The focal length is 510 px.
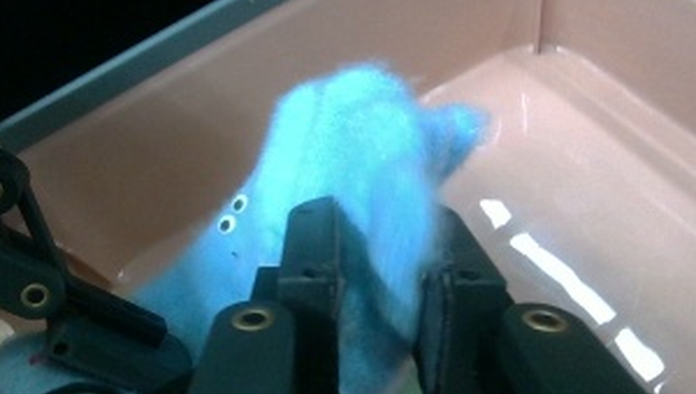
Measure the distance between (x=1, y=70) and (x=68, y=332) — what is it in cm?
22.2

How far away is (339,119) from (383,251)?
0.085ft

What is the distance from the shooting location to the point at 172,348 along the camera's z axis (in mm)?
104

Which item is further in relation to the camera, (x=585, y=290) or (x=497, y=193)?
(x=497, y=193)

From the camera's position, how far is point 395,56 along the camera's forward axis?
225 mm

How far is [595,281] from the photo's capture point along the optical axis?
178 millimetres

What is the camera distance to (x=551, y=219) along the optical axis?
0.645 feet

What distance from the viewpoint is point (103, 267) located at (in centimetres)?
22.0

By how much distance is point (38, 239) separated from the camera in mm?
86

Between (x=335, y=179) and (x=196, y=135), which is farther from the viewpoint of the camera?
(x=196, y=135)

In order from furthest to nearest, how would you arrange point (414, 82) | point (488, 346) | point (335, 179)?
point (414, 82)
point (335, 179)
point (488, 346)

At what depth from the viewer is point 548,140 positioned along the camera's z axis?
217 millimetres

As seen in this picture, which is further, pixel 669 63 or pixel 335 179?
pixel 669 63

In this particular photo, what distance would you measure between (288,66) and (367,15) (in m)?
0.037

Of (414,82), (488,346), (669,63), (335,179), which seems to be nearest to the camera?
(488,346)

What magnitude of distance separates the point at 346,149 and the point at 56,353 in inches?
2.46

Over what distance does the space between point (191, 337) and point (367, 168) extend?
6.0cm

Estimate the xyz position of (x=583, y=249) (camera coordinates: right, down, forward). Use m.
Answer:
(0.085, 0.019, 0.187)

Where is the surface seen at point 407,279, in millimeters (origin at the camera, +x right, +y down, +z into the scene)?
(10, 14, 88)

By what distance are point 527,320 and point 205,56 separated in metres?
0.157

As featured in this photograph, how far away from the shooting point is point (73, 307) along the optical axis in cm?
9.0

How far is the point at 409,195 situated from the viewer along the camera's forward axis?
8.8 centimetres

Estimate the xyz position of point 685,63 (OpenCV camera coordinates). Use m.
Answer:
(0.121, -0.048, 0.189)
